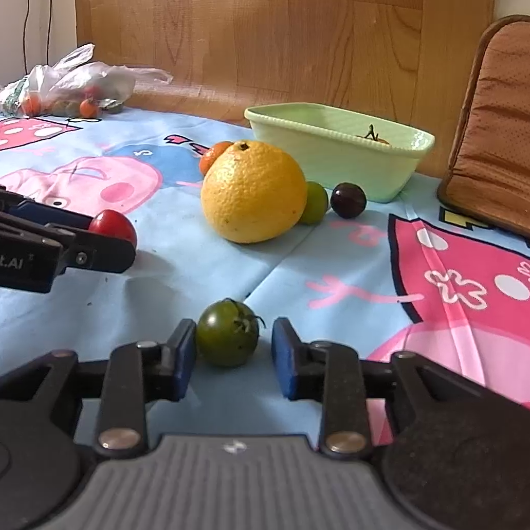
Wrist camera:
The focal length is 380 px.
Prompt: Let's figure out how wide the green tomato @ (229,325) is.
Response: 0.023 metres

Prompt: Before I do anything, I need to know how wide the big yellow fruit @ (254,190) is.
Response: 0.059 metres

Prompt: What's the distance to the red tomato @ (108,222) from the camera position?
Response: 0.198 metres

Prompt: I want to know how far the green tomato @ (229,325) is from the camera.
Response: 0.131 metres

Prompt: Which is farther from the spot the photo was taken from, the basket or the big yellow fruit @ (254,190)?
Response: the basket

